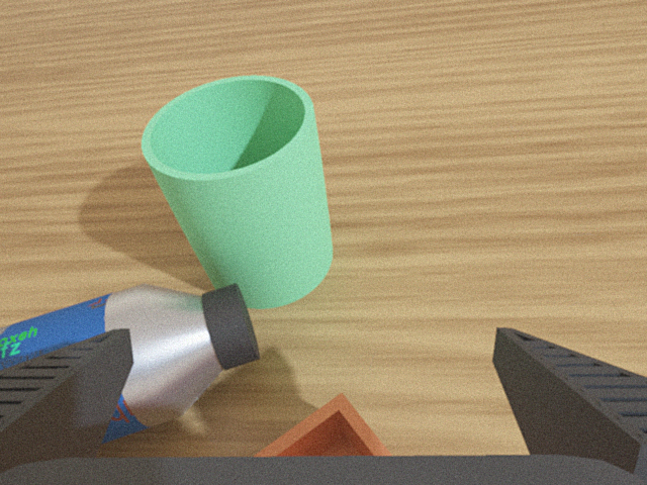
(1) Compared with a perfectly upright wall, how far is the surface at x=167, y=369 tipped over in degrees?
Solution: 30
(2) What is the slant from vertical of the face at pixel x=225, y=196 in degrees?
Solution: 1
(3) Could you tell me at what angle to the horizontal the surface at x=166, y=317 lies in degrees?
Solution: 32
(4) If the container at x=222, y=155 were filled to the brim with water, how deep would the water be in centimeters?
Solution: 7.2
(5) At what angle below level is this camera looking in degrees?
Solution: 47
